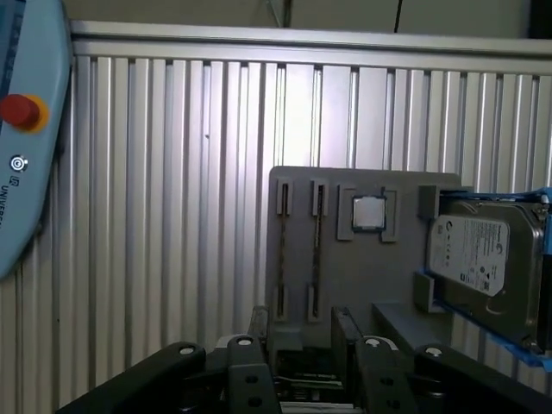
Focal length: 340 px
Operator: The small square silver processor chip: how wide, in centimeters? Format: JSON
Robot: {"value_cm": 3.3}
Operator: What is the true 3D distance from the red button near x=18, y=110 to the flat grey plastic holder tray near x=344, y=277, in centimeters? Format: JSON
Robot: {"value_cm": 35.6}
